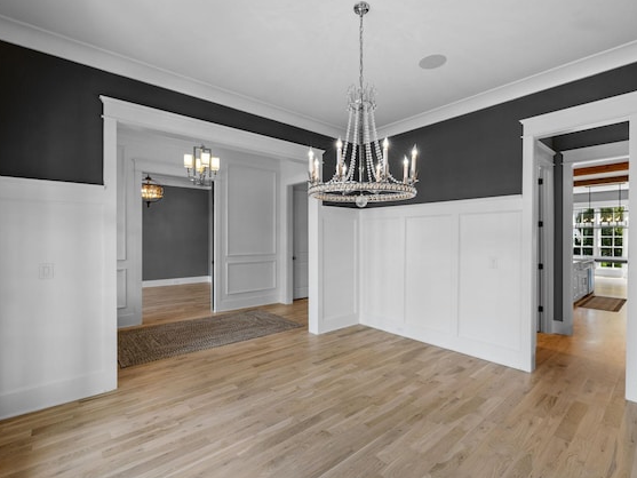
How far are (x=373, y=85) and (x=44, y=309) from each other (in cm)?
364

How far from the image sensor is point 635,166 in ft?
8.87

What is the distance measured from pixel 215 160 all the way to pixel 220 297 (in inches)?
100

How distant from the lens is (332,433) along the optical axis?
2358 millimetres

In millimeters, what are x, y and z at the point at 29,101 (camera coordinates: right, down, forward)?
(-2318, -1108, 2749)

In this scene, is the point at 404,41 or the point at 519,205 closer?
the point at 404,41

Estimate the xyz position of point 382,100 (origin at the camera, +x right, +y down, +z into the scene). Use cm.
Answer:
(77, -165, 389)

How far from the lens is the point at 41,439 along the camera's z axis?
2.36 meters

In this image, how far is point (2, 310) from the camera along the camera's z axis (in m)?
2.62

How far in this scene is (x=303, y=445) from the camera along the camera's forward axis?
224cm

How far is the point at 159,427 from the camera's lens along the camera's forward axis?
2491 millimetres

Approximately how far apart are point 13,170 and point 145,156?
3.05m

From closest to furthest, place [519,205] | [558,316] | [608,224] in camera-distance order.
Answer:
[519,205] < [558,316] < [608,224]

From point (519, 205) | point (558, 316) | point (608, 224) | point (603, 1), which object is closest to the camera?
point (603, 1)

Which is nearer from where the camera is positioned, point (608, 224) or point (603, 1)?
point (603, 1)

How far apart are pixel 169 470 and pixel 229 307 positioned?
441cm

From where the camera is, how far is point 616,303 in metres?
6.64

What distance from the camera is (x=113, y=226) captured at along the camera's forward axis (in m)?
3.09

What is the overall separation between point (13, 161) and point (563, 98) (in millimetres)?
4881

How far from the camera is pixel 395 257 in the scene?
15.4 feet

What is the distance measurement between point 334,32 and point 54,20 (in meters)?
2.12

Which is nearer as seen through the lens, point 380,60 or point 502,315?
point 380,60

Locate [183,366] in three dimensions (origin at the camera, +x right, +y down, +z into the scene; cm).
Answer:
(-145, 138, 365)
